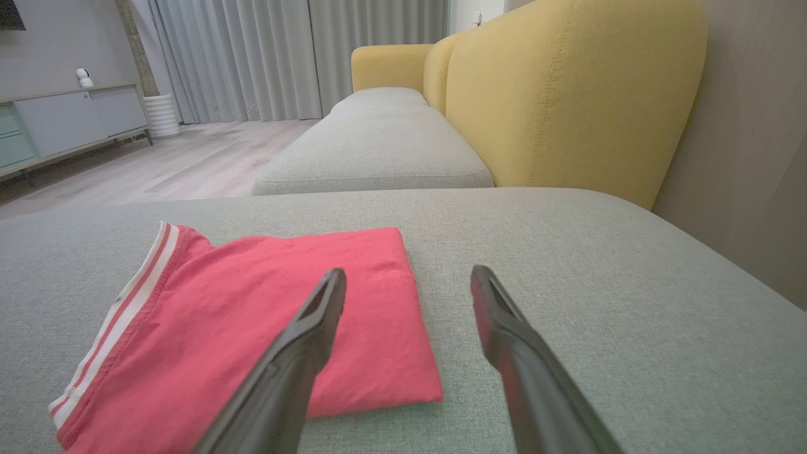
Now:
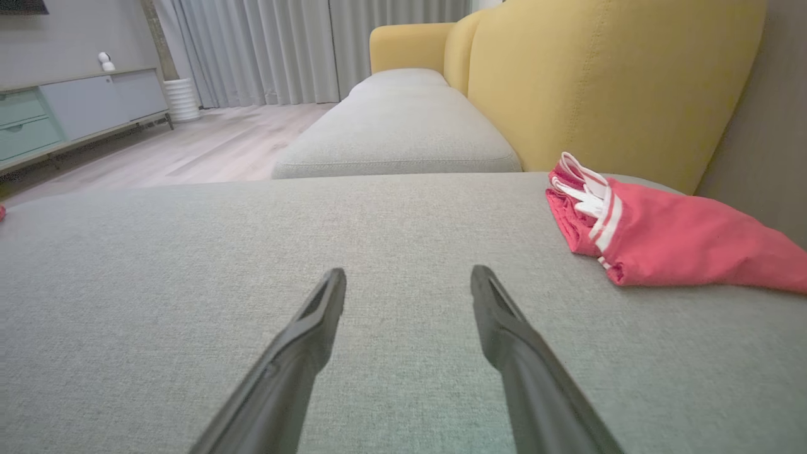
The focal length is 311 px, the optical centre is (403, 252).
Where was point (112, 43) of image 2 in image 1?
[90, 60]
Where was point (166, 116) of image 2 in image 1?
[145, 132]
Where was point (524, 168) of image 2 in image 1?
[496, 183]
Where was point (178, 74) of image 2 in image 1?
[158, 90]
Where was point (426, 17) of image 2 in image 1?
[406, 37]
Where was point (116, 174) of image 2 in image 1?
[92, 190]
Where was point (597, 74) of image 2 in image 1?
[558, 97]
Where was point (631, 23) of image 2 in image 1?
[586, 51]
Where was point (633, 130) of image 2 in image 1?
[593, 147]
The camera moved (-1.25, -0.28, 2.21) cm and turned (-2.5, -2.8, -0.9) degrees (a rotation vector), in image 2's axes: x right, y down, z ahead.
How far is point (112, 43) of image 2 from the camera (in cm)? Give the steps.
Match in image 1: (90, 60)
Lens distortion: too large to triangulate
Depth ≈ 230.5 cm
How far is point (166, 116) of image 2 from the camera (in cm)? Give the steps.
Match in image 1: (145, 132)
Lens distortion: small
With the camera's turn undone = (145, 132) rotated by (2.5, 2.8, 0.9) degrees = (167, 117)
Shift in x = 167 − 166 = 1 px, too small to triangulate
Depth ≈ 271.2 cm
